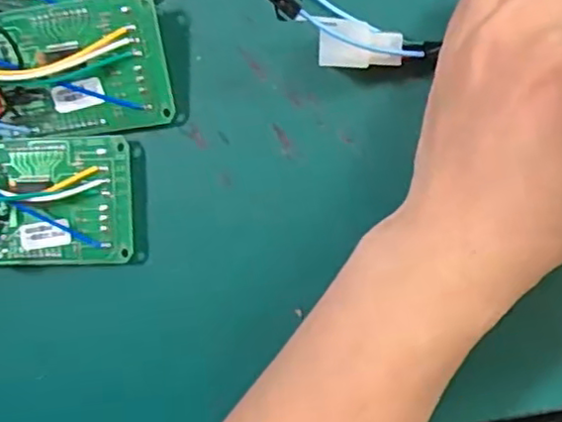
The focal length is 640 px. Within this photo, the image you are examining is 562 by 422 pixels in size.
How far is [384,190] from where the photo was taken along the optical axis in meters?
0.245

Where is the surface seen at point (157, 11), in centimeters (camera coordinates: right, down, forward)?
(-4.6, -7.5, 24.8)

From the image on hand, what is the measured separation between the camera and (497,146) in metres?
0.176

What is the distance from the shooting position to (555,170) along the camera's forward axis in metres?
0.169

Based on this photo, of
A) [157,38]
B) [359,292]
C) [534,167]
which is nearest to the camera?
[534,167]

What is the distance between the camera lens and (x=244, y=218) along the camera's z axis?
0.254 meters

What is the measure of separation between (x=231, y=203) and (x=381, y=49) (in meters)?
0.083

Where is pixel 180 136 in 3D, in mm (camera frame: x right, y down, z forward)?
(-38, -29, 255)

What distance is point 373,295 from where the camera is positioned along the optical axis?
0.194 m

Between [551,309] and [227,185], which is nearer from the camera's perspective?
[551,309]

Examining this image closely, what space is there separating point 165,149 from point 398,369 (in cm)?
12.7

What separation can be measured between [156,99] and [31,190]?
0.060 m

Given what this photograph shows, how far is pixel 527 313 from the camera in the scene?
0.205m

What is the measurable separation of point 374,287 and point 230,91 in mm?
102

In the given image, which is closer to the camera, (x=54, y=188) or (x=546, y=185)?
(x=546, y=185)

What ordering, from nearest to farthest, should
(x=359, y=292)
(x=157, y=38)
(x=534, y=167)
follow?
1. (x=534, y=167)
2. (x=359, y=292)
3. (x=157, y=38)

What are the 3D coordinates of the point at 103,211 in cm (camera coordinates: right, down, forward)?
(-6.8, 0.0, 25.7)

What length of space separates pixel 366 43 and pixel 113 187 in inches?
4.39

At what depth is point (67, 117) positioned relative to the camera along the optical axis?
260 mm

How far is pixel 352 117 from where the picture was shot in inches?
9.55

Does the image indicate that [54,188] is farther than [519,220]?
Yes

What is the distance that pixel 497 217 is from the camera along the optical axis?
0.177 m

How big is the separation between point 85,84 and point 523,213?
0.169 metres
